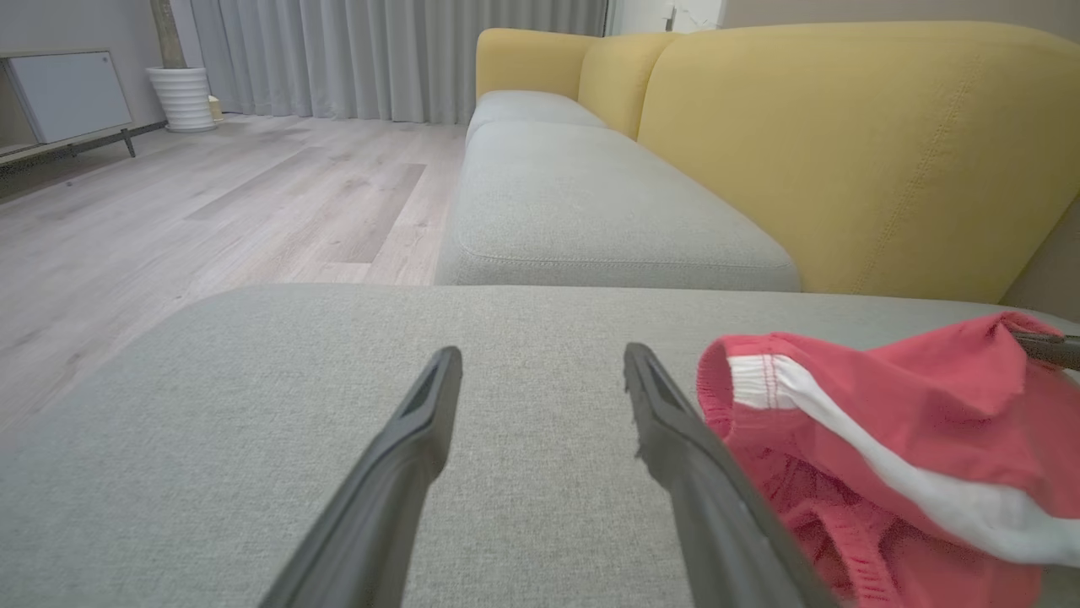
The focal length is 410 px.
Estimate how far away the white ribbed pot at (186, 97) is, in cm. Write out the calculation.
Actual size: about 28.4 cm
Opposite edges: (161, 103), (209, 93)
Apparent size = sqrt((209 - 161)^2 + (103 - 93)^2) = 49 px
Depth = focal length * actual size / apparent size = 410 * 28.4 / 49 = 237.6 cm
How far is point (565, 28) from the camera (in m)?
3.133
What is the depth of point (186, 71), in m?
2.422
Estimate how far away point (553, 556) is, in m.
0.189
